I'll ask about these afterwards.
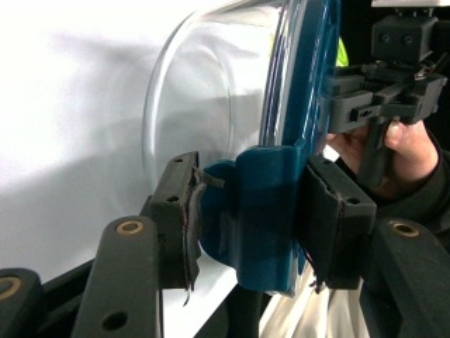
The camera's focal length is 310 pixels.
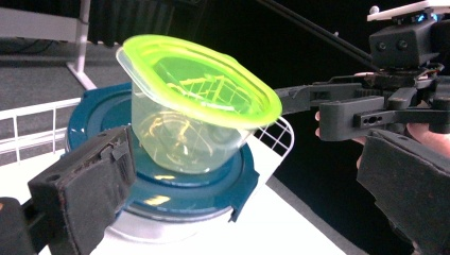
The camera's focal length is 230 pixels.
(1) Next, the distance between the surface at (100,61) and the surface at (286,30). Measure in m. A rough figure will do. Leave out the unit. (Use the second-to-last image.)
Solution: 0.11
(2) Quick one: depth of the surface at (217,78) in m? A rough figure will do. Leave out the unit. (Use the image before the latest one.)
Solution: 0.26
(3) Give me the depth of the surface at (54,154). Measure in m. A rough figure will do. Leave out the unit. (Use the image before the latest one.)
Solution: 0.13
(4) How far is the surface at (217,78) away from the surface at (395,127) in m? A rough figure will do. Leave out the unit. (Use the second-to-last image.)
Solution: 0.15
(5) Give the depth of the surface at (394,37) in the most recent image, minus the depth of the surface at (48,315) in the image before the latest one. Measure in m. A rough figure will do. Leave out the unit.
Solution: 0.12
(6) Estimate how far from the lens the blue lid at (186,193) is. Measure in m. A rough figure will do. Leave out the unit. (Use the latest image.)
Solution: 0.15
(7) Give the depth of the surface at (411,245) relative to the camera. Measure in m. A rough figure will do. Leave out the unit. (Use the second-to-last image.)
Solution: 0.06
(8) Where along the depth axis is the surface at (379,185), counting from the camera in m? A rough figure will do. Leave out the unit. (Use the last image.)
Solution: 0.08
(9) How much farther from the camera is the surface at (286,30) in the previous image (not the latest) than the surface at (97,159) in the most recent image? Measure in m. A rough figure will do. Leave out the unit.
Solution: 0.05
